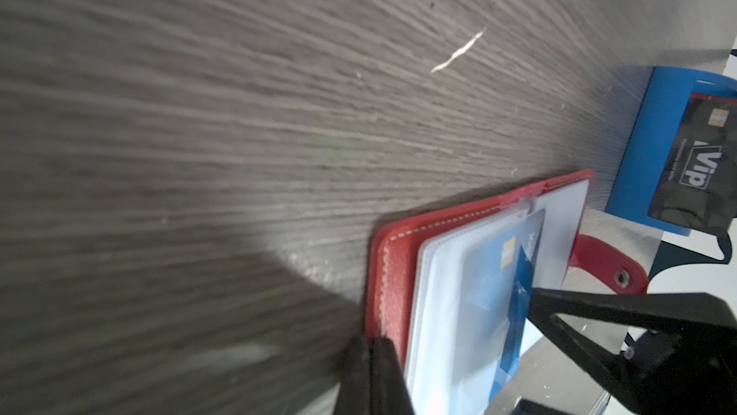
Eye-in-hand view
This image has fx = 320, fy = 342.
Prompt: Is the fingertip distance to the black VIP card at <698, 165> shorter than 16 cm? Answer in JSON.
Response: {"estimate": false}

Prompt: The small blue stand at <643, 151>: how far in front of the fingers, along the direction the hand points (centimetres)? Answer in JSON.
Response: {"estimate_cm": 14.9}

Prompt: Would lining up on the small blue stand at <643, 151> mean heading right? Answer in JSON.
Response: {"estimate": true}

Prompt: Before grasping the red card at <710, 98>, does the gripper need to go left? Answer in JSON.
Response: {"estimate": false}

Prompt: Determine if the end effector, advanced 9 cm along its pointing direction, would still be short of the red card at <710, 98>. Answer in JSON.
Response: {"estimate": true}

